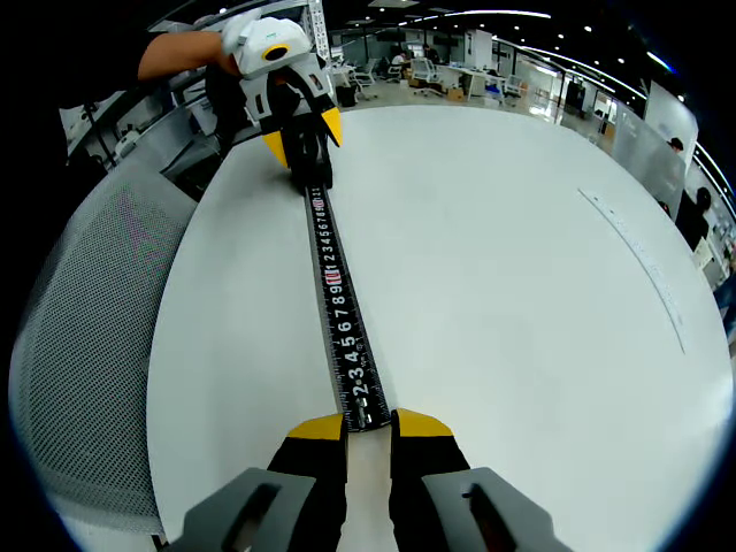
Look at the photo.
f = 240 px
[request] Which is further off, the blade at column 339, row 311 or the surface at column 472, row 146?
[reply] It's the surface at column 472, row 146.
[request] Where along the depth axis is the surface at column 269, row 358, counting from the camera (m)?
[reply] It's about 0.149 metres away.
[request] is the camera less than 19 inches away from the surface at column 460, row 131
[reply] yes
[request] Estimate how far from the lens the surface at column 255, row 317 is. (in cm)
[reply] Depth: 16.6 centimetres.
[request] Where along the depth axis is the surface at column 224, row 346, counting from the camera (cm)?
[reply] 15.5 centimetres from the camera.
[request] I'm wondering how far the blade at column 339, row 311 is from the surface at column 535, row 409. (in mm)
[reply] They're about 142 millimetres apart.
